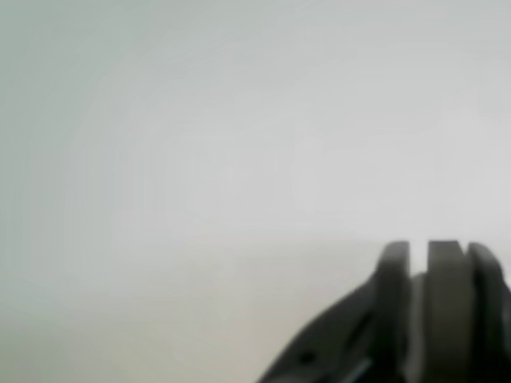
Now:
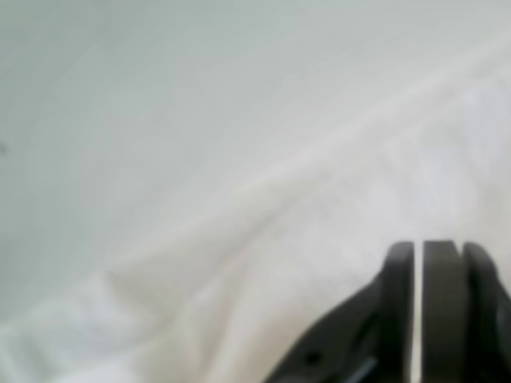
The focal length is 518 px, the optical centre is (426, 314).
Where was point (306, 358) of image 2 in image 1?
on the gripper
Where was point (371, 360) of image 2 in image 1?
on the gripper
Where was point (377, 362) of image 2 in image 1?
on the gripper
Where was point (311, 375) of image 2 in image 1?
on the gripper
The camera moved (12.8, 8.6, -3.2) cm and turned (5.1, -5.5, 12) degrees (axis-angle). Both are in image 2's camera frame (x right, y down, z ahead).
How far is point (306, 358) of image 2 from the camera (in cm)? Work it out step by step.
Match in image 1: it moves with the camera, so can't triangulate
Depth ≈ 8.7 cm
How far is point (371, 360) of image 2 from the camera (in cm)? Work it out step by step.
Match in image 1: it moves with the camera, so can't triangulate
Depth ≈ 8.8 cm
